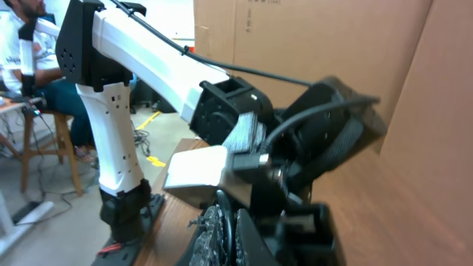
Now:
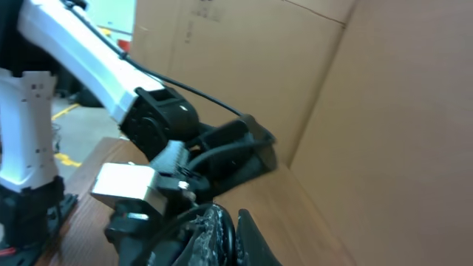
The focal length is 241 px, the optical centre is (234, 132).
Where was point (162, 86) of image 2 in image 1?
[228, 77]
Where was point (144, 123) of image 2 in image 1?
[213, 119]
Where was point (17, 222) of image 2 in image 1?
[118, 220]
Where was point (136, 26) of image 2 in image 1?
[197, 27]
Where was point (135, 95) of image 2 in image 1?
[201, 90]
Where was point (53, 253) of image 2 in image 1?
[150, 248]
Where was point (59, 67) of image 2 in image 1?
[132, 76]
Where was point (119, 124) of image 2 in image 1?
[189, 123]
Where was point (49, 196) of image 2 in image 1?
[139, 197]
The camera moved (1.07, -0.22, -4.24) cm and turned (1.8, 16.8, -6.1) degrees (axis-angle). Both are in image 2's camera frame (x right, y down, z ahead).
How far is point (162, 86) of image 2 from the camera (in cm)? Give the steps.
Same point in image 1: (228, 77)
Lens distortion: small
With the camera's turn undone = (228, 77) rotated by (-1.8, -16.8, 6.1) degrees = (161, 78)
Disparity in y = 78 − 86 = -8 px, too small to triangulate
Estimated depth ≈ 29.7 cm
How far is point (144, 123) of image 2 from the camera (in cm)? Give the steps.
Same point in image 1: (213, 119)
Lens distortion: small
With the camera's turn undone = (213, 119) rotated by (-1.8, -16.8, 6.1) degrees = (139, 120)
Disparity in x = 139 − 144 = -5 px, too small to triangulate
Estimated depth ≈ 25.5 cm
